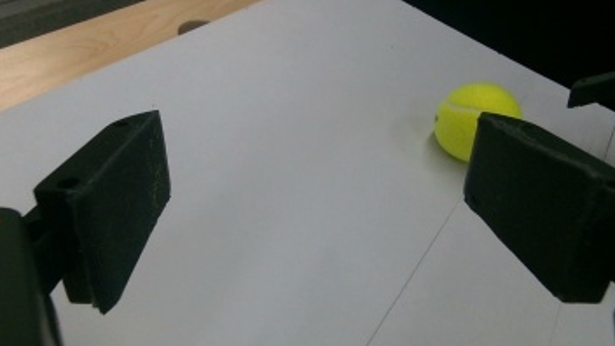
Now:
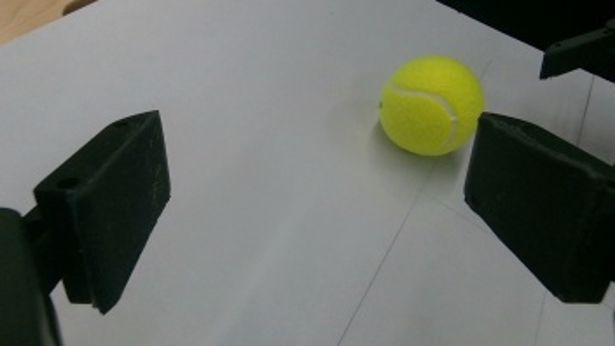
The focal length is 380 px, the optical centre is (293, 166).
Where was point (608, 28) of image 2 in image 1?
out of view
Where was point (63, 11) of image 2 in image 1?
[178, 30]
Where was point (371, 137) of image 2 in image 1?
[425, 146]
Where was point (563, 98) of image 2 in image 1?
[590, 130]
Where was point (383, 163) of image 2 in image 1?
[435, 166]
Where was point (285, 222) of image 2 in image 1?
[359, 200]
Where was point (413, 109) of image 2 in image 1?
[464, 121]
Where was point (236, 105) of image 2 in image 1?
[319, 111]
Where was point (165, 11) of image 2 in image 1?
[260, 35]
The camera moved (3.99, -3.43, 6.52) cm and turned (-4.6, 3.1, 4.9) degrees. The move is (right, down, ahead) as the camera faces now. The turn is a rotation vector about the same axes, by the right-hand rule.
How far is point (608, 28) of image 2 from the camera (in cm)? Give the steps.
Same point in image 1: out of view, so can't triangulate
Depth by eye ~ 24.4 cm
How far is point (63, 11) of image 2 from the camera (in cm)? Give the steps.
Same point in image 1: (178, 30)
Lens distortion: small
With the camera's turn undone = (178, 30) rotated by (4.6, -3.1, -4.9) degrees = (138, 3)
Parallax in x = 138 - 63 = 75 px
Pixels from centre = 138 - 293 = -155 px
Depth = (focal length * move right - pixels from centre * move ahead) / parallax = (380 * 3.99 - (-155) * 6.52) / 75 = (1516.2 - (-1010.6)) / 75 = 2526.8 / 75 = 33.7 cm
